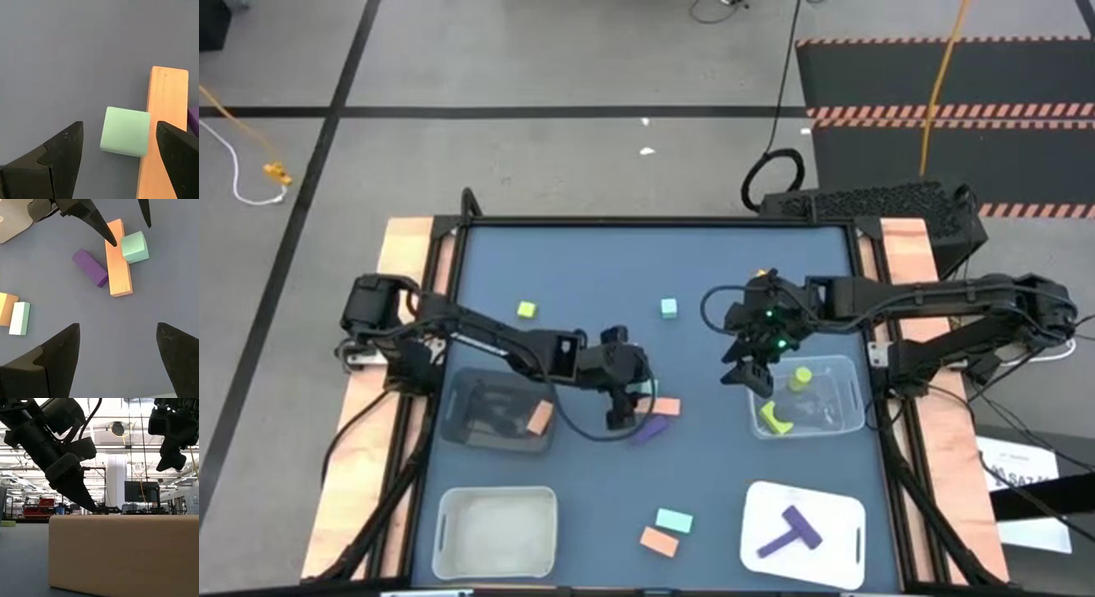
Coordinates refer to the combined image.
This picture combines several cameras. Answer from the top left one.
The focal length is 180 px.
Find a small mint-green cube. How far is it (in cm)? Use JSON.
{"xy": [125, 131], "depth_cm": 11.5}
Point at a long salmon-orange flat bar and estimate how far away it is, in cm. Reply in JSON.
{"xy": [167, 99], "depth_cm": 13.4}
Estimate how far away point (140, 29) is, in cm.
17.8
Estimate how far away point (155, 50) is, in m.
0.169
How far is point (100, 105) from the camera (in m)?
0.154
